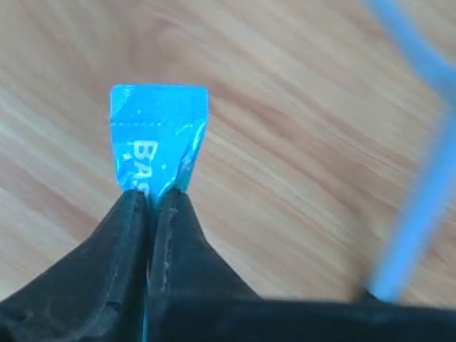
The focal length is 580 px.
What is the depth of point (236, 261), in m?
0.296
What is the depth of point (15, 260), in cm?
28.6
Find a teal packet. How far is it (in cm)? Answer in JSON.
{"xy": [157, 118], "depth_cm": 13.9}
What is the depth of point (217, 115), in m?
0.302
